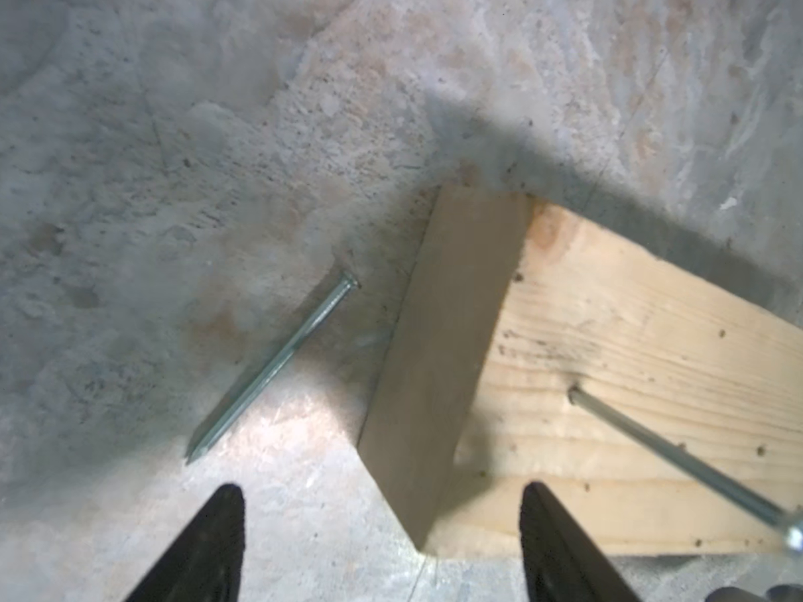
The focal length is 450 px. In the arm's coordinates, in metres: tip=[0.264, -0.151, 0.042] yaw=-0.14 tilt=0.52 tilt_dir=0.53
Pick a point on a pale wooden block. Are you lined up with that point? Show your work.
Pale wooden block: at (542, 306)
Where the gripper would land: (332, 419)
Offset right in the image ≈ 0.036 m
Offset up in the image ≈ 0.036 m
Image right, in the arm's axes = (cos(yaw), sin(yaw)) = (cos(-0.14), sin(-0.14)) = (0.990, -0.140)
Image up, in the arm's axes = (-sin(yaw), cos(yaw)) = (0.140, 0.990)
Move = offset right * image right + offset up * image up = 0.036 * (0.990, -0.140) + 0.036 * (0.140, 0.990) = (0.041, 0.031) m
New position = tip + move = (0.264, -0.151) + (0.041, 0.031) = (0.305, -0.120) m
Distance to move = sqrt(0.041^2 + 0.031^2) = 0.051 m
Lined up (within 0.02 m)? 0.051 >= 0.02, so no
